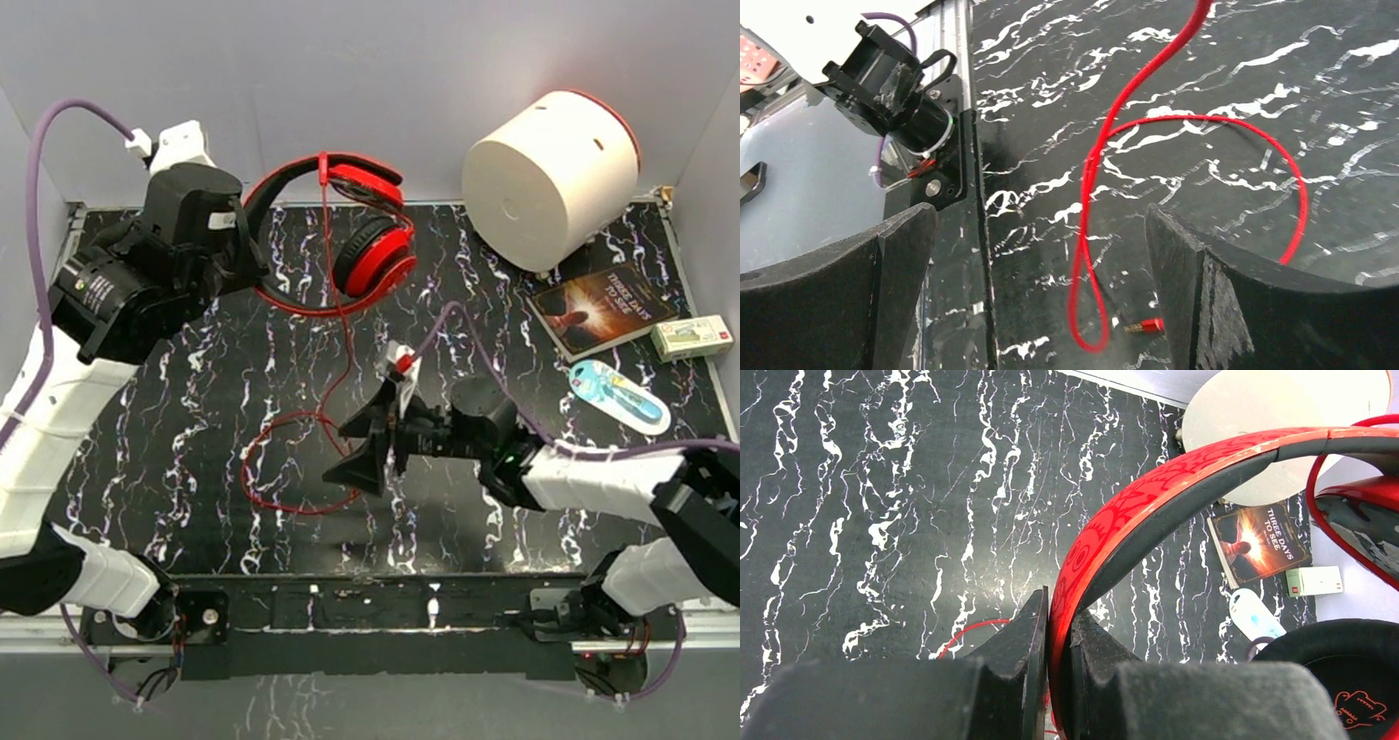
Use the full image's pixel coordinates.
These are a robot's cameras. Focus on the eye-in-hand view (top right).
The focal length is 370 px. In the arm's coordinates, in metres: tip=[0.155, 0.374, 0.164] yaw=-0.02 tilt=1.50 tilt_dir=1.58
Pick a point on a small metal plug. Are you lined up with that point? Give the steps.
Small metal plug: pixel (1146, 326)
Where the gripper would land if lowered vertically: (1137, 304)
Gap right in the picture ≈ 0.004 m
Gap up in the picture ≈ -0.016 m
Picture right, in the arm's axes = (cos(yaw), sin(yaw)) = (cos(-0.02), sin(-0.02)) = (1.000, -0.020)
Picture up, in the arm's axes = (-sin(yaw), cos(yaw)) = (0.020, 1.000)
Move = gap right × picture right + gap up × picture up = 0.004 × (1.000, -0.020) + (-0.016) × (0.020, 1.000) = (0.004, -0.016) m
Goal = tip + move = (0.155, 0.374) + (0.004, -0.016) = (0.159, 0.358) m
Distance to move = √(0.004² + (-0.016)²) = 0.016 m
Lined up (within 0.02 m)? 0.016 < 0.02, so yes
